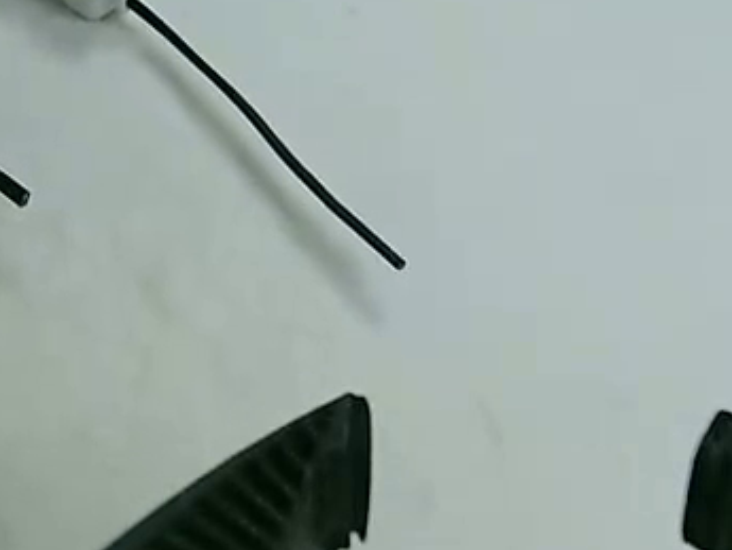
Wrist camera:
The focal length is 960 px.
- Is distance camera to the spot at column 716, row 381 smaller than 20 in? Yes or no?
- yes
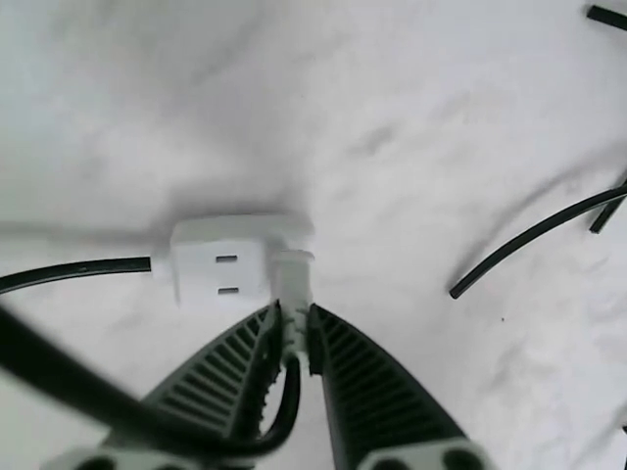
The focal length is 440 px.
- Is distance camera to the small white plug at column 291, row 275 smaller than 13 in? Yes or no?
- yes
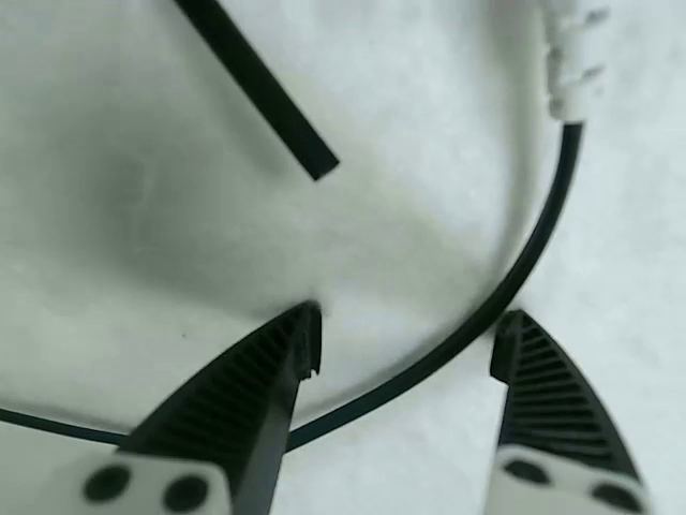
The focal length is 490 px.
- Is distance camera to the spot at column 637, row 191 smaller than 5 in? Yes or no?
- yes
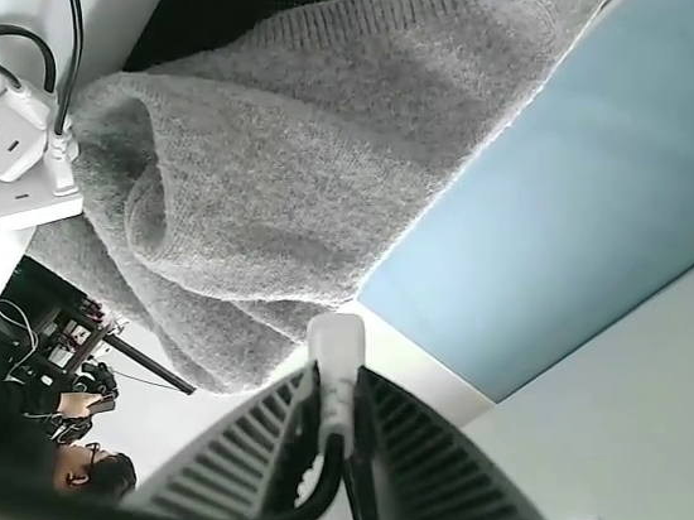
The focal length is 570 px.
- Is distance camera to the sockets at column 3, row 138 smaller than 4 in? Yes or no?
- no
